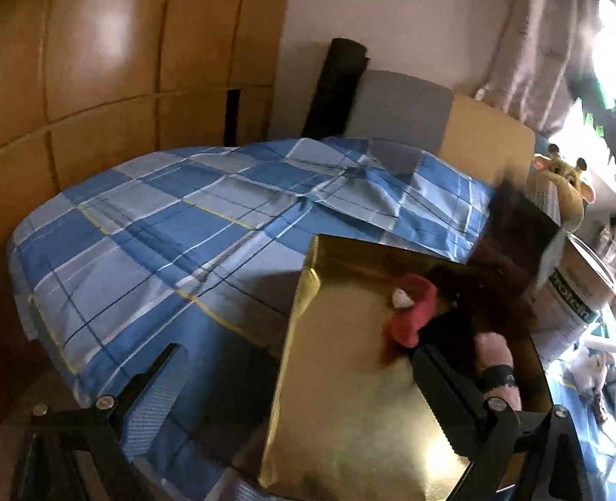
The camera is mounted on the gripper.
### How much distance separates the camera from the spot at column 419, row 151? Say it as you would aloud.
Seventy-two centimetres

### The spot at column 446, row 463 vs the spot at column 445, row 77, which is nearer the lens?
The spot at column 446, row 463

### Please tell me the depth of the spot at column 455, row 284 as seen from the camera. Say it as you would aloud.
Thirty-three centimetres

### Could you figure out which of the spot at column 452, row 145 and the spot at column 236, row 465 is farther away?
The spot at column 452, row 145

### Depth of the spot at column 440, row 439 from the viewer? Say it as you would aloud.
Eighteen centimetres

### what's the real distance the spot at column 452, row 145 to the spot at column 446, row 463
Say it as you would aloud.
One hundred centimetres

